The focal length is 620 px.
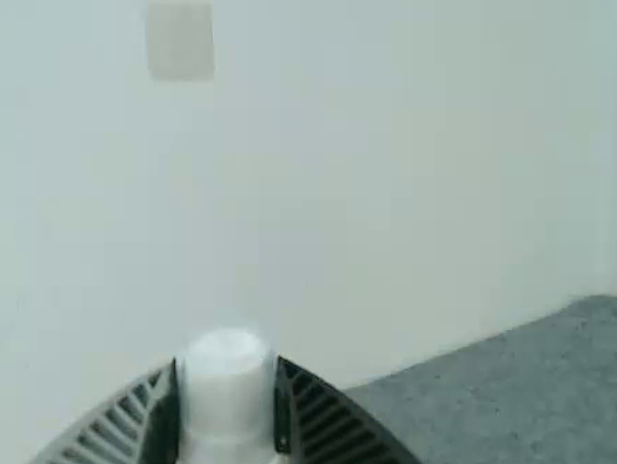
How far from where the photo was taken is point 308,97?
54.2cm

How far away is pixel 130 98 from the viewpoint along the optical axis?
1.573ft

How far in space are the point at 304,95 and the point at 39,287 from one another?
0.897 feet

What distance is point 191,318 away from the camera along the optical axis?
0.56m

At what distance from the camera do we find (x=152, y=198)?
1.682 ft

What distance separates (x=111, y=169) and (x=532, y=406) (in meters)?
0.38

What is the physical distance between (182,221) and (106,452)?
44.6 centimetres

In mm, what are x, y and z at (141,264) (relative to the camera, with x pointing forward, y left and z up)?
(526, 144, -28)

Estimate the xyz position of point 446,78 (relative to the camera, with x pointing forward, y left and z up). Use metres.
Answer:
(0.592, -0.125, 0.140)

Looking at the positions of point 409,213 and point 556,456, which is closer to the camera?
point 556,456

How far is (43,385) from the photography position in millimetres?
517

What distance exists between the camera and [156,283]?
538 mm

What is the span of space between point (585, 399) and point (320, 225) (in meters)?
0.26

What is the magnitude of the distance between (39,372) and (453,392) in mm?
347

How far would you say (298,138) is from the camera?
55.1 centimetres

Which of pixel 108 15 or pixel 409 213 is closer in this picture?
pixel 108 15

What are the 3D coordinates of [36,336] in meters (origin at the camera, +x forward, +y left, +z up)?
(0.502, 0.227, -0.087)

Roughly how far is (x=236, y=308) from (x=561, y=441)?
0.29 meters

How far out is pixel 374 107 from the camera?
57.1cm

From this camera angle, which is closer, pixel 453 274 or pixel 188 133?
pixel 188 133

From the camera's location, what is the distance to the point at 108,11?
1.480 feet
